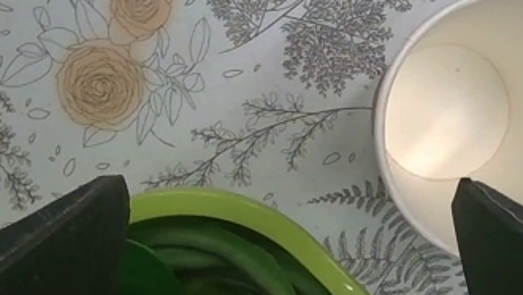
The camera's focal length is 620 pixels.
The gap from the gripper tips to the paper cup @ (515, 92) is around 6.4in.
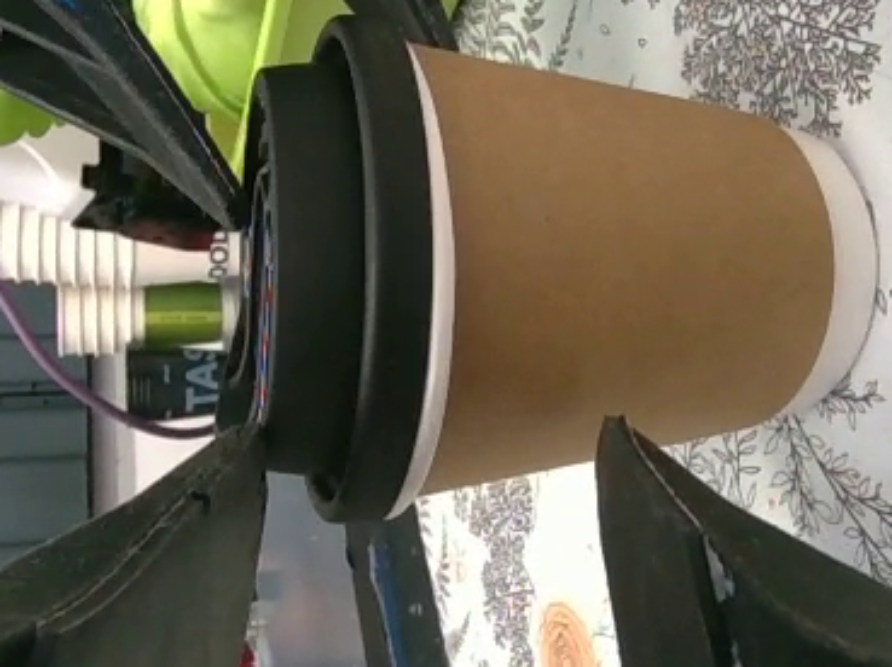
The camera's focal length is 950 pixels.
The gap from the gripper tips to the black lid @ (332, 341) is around 1.0in.
